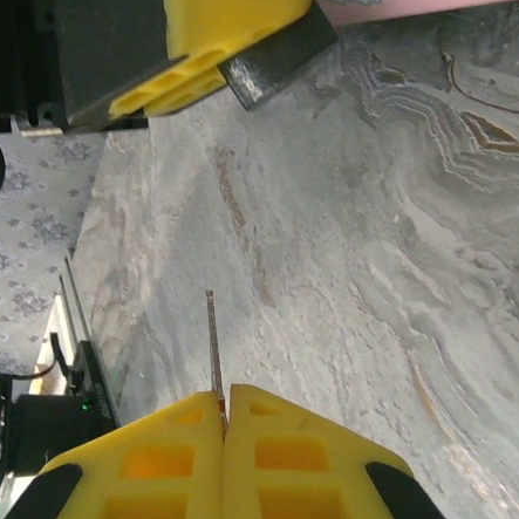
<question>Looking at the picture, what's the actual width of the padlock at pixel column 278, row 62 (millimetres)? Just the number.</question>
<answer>13</answer>
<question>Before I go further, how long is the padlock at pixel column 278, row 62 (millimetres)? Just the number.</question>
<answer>31</answer>
